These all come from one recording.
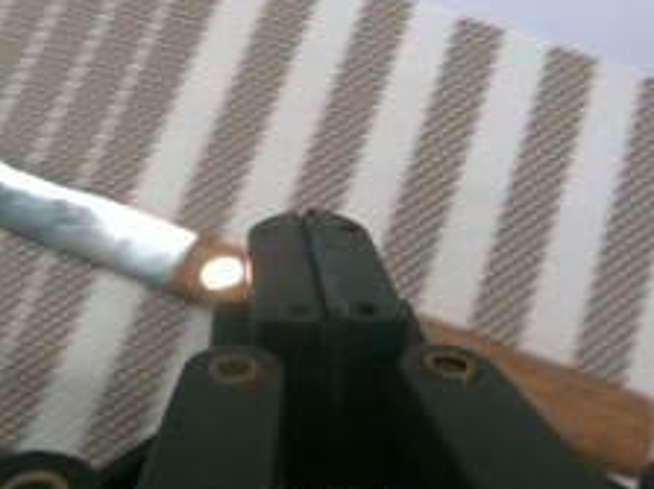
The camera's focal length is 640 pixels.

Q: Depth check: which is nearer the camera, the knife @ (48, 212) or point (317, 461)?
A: point (317, 461)
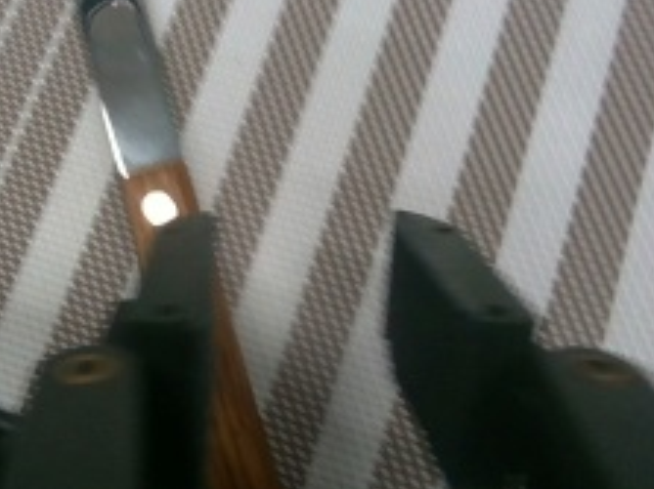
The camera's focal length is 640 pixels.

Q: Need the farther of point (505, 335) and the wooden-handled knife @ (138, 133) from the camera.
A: the wooden-handled knife @ (138, 133)
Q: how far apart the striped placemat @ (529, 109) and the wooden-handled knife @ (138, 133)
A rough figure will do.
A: 8 cm
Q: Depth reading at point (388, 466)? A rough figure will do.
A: 12 cm
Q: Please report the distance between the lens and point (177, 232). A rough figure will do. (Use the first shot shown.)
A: 14 cm
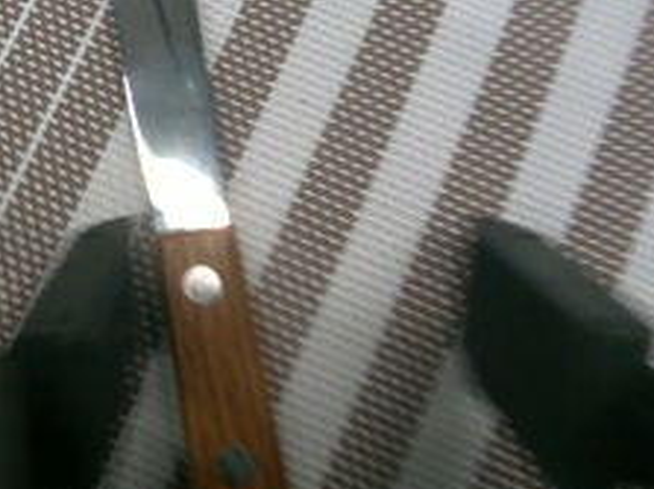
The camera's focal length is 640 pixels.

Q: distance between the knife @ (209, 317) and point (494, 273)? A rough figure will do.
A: 4 cm
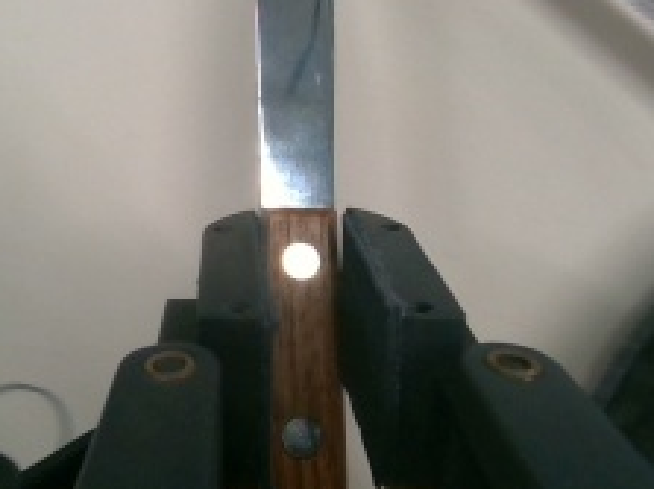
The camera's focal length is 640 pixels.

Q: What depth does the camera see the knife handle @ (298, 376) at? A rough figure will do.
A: 9 cm
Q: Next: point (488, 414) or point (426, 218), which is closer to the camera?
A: point (488, 414)
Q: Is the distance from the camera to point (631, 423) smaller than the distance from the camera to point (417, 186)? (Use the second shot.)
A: yes
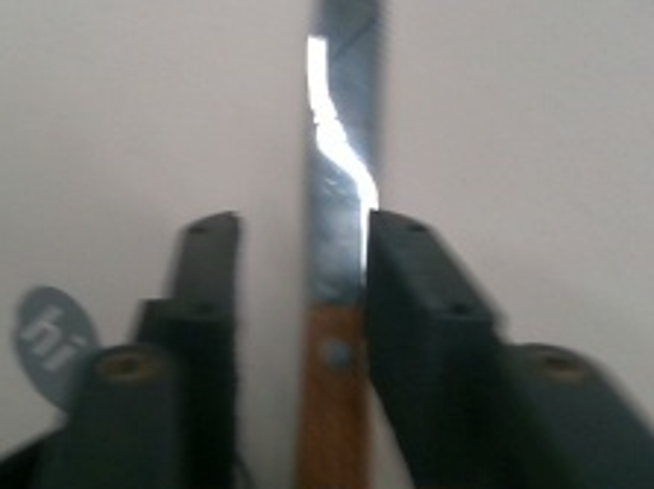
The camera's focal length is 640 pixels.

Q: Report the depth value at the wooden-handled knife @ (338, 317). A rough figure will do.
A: 12 cm
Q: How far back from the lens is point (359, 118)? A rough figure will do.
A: 15 cm
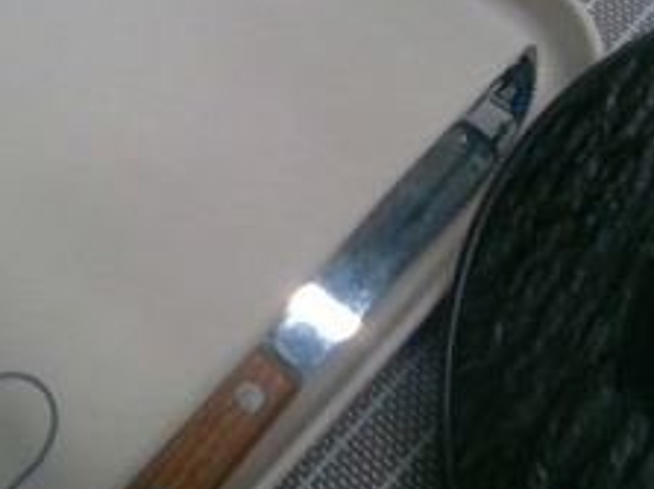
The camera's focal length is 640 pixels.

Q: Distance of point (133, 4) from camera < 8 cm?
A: no
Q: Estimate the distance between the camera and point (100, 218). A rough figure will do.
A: 16 cm
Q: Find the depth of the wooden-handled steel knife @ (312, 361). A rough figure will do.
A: 14 cm
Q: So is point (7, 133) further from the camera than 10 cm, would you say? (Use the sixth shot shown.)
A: yes
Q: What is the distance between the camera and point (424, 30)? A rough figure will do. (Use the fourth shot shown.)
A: 17 cm
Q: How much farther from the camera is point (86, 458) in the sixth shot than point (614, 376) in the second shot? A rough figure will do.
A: 7 cm
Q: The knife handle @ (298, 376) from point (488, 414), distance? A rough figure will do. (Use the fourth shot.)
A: 3 cm
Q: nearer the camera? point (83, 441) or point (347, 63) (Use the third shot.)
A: point (83, 441)
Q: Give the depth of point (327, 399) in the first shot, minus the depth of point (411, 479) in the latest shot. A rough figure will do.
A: -6 cm
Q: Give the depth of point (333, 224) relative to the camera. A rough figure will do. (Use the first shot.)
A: 11 cm
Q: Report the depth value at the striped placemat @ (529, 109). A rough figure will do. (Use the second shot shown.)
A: 13 cm
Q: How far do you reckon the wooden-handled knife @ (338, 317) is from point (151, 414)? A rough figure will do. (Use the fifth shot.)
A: 6 cm
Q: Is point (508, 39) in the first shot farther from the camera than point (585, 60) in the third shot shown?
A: yes
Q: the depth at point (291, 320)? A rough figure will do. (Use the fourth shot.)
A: 9 cm
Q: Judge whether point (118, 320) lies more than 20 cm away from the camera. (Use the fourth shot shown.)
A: no
